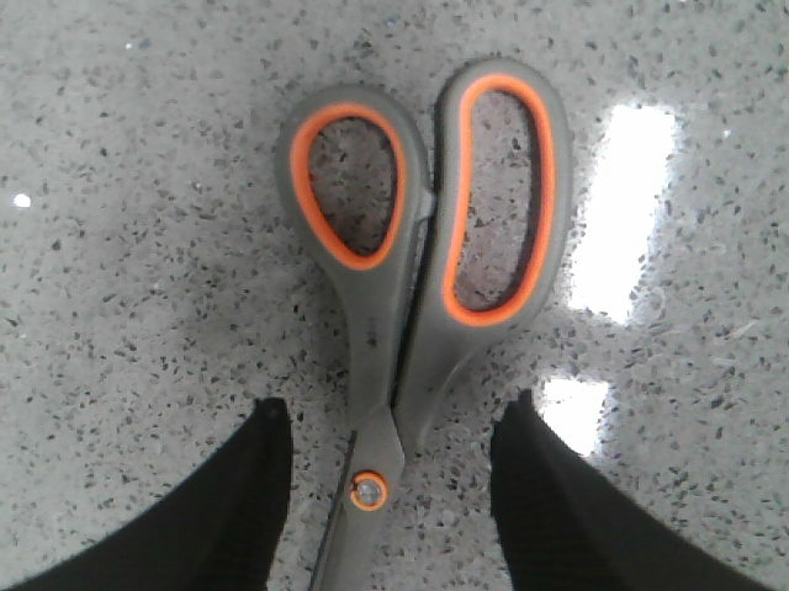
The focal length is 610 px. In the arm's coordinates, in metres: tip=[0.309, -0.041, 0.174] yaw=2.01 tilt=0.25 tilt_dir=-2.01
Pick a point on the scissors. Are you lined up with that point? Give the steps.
Scissors: pixel (409, 353)
Spot straight below the gripper: (417, 366)
Gap right in the image: about -0.002 m
Gap up in the image: about 0.002 m
Image right, in the arm's axes = (cos(yaw), sin(yaw)) = (cos(2.01), sin(2.01)) = (-0.425, 0.905)
Image up, in the arm's axes = (-sin(yaw), cos(yaw)) = (-0.905, -0.425)
Move = gap right * image right + gap up * image up = -0.002 * (-0.425, 0.905) + 0.002 * (-0.905, -0.425) = (-0.001, -0.003) m
Goal = tip + move = (0.309, -0.041) + (-0.001, -0.003) = (0.308, -0.044) m
Distance to move = sqrt((-0.001)^2 + (-0.003)^2) = 0.003 m
Lined up (within 0.02 m)? 0.003 < 0.02, so yes
